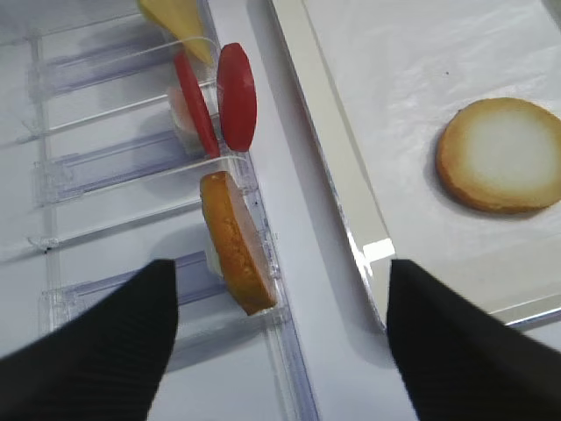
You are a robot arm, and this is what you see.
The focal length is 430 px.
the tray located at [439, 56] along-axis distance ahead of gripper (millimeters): 290
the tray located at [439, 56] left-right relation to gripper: right
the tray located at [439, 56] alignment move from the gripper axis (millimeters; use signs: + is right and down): 140, -41
